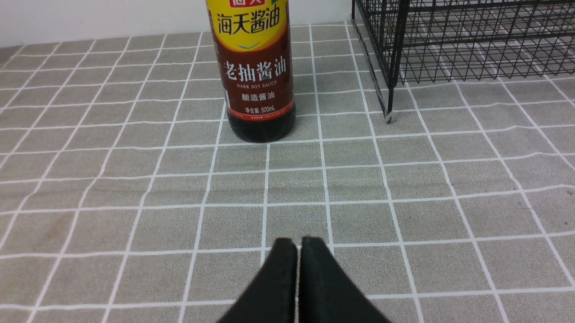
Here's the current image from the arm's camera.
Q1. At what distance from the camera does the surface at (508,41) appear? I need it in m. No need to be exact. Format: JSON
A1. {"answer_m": 0.48}

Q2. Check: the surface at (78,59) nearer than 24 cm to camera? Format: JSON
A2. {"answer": false}

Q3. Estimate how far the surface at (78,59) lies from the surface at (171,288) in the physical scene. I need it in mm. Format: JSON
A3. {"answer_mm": 377}

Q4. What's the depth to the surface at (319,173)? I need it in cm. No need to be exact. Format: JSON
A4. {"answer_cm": 34}

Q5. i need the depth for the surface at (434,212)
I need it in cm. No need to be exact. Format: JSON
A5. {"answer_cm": 30}

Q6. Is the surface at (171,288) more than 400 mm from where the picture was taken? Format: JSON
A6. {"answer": false}

